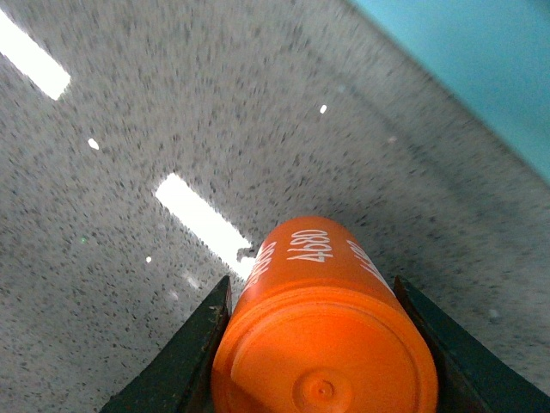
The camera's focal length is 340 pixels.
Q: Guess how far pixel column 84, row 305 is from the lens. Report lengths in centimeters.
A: 20.5 centimeters
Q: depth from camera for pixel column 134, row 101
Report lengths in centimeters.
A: 19.4 centimeters
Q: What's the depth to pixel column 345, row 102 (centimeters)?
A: 18.3 centimeters
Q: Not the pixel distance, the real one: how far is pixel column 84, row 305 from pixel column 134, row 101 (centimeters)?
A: 12.5 centimeters
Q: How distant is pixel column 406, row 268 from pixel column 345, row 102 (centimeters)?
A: 9.5 centimeters
